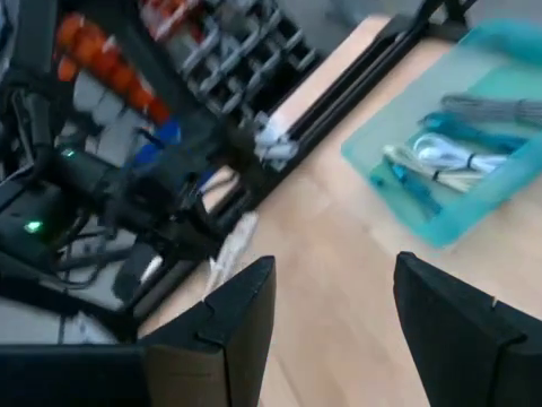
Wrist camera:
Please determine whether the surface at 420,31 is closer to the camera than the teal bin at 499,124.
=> No
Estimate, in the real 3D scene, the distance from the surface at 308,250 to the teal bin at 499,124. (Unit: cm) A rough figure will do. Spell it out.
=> Thirty centimetres
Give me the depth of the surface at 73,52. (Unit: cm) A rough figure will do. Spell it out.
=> Two hundred forty-four centimetres
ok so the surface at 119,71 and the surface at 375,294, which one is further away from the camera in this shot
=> The surface at 119,71
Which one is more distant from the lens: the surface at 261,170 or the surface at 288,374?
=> The surface at 261,170
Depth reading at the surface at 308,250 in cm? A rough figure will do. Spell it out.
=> Fifty-three centimetres
